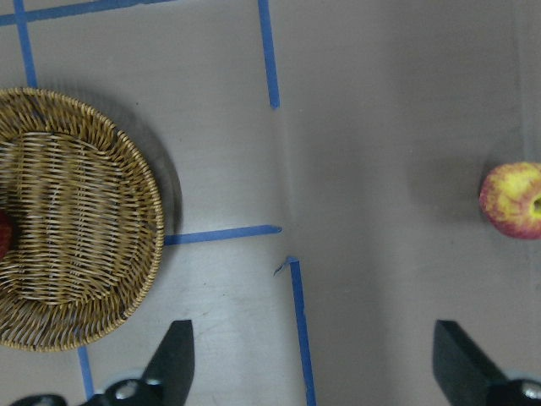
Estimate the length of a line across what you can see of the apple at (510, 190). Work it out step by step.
Physical size ≈ 6.3 cm
Edge pixels: (510, 163), (510, 236)
Size in the image = 236 − 163 = 73 px
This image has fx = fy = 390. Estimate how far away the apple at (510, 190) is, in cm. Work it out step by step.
Distance from the camera = focal length × physical size / size in the image = 390 × 6.3 / 73 = 33.7 cm
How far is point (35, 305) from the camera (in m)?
0.406
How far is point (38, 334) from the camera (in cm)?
38.9
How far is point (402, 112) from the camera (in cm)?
38.5
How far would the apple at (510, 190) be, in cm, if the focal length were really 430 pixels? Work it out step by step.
Distance from the camera = focal length × physical size / size in the image = 430 × 6.3 / 73 = 37.1 cm
